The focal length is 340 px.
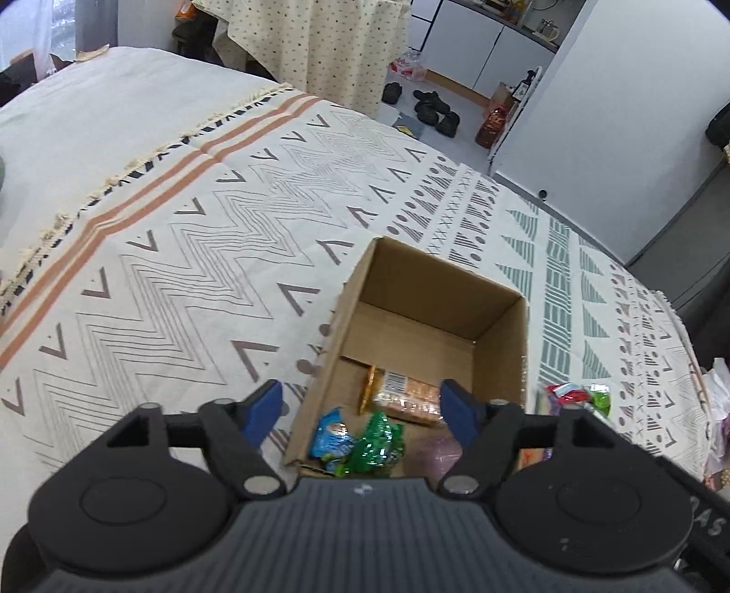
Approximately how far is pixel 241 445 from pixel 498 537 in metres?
0.060

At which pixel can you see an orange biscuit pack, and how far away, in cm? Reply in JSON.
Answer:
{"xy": [402, 392], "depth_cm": 29.2}

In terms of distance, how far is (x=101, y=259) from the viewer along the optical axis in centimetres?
30.5

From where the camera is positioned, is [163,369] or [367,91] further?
[367,91]

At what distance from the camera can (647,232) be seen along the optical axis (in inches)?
49.76

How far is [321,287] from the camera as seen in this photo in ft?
1.201

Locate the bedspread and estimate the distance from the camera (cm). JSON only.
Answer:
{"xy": [205, 274], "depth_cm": 33.6}

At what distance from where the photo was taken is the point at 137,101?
49.6 cm

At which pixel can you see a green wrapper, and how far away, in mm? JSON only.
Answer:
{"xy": [377, 445], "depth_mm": 240}

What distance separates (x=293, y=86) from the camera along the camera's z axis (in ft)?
2.286

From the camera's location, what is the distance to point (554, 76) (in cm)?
103.5

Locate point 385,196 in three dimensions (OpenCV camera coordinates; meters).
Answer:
(0.037, -0.165, 0.506)

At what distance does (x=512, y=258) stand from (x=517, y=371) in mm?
294

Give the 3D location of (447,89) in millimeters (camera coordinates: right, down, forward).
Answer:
(674, -1677, 2216)

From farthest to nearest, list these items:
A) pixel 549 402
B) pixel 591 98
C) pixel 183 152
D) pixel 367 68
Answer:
pixel 591 98, pixel 367 68, pixel 183 152, pixel 549 402

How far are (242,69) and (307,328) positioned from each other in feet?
3.810

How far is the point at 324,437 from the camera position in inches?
9.67

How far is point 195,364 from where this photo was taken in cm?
28.1

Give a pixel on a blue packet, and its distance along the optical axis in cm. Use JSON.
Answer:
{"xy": [331, 434], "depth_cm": 24.9}

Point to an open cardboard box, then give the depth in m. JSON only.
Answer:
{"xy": [502, 365], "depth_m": 0.291}

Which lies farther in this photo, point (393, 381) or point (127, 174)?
point (127, 174)

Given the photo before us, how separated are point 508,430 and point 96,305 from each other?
378 millimetres
